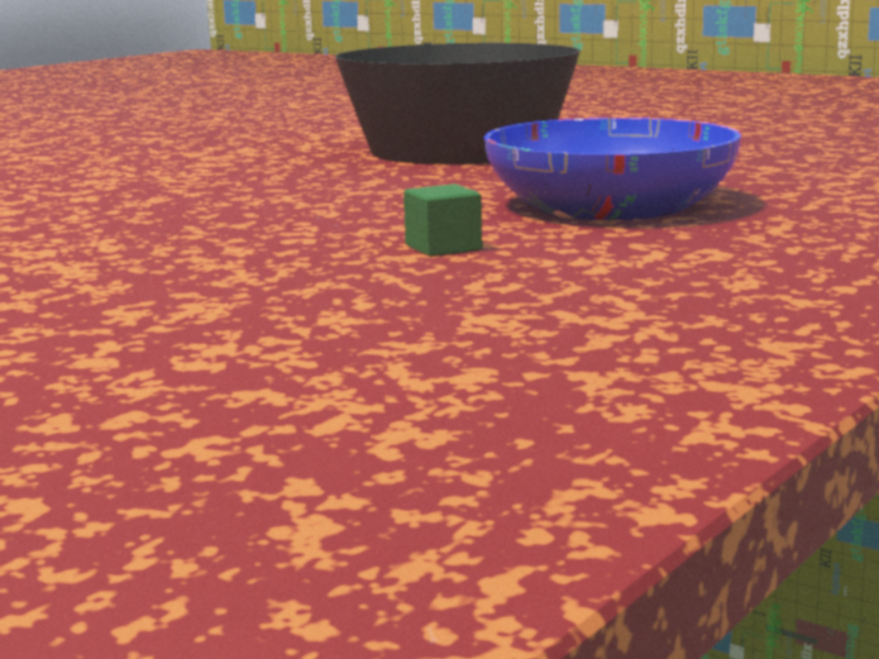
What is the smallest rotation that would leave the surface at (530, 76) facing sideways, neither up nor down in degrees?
Approximately 17°.
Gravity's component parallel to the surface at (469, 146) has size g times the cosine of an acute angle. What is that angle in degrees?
Approximately 19°.
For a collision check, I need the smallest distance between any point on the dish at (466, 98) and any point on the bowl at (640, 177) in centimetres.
Approximately 6.4 centimeters.
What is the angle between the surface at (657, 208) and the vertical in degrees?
Approximately 52°.
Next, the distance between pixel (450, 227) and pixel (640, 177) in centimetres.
Approximately 8.7 centimeters.
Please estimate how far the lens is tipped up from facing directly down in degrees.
Approximately 74°.
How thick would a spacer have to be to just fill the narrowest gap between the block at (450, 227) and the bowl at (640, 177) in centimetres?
Approximately 4.0 centimeters.
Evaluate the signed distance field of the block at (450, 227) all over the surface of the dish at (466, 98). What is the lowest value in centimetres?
Approximately 17.2 centimeters.
